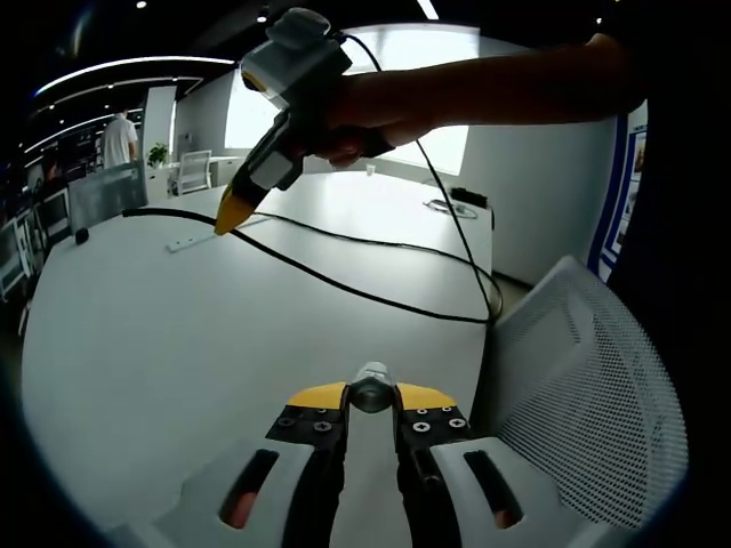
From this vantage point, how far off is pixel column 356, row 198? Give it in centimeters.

96.6

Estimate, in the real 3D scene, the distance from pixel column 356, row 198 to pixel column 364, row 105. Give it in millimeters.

853

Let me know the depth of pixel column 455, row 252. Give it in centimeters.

58.6

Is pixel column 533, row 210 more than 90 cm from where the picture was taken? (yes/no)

Yes.

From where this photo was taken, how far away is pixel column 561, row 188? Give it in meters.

1.670

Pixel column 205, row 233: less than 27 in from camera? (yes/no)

Yes.

